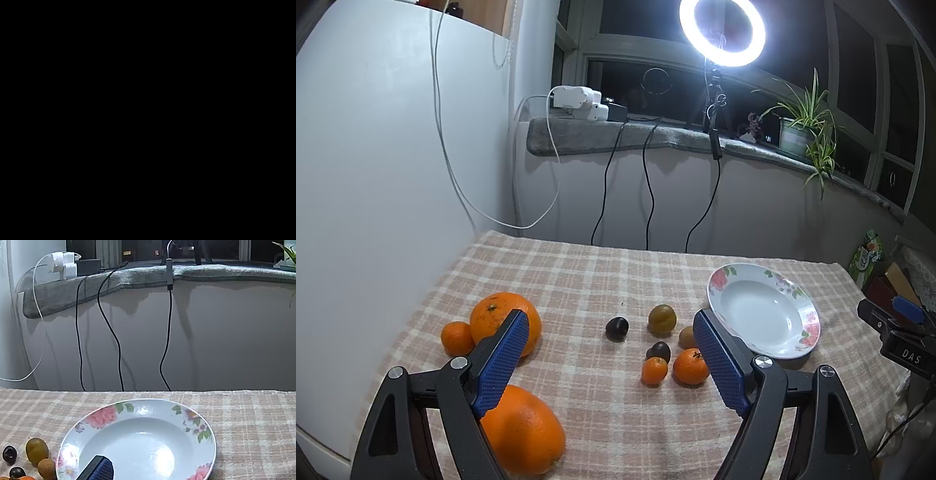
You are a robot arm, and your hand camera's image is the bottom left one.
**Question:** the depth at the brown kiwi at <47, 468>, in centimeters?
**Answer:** Its depth is about 24.6 centimeters.

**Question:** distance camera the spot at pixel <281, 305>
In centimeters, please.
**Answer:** The camera is 45.5 centimeters from the spot at pixel <281, 305>.

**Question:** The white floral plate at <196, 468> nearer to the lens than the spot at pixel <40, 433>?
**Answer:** Yes.

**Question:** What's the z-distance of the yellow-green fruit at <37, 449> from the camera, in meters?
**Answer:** The camera is 0.272 meters from the yellow-green fruit at <37, 449>.

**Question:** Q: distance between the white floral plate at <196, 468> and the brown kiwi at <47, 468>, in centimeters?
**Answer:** Straight line: 17.7 centimeters.

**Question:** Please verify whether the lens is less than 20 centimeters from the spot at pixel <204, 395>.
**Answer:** No.

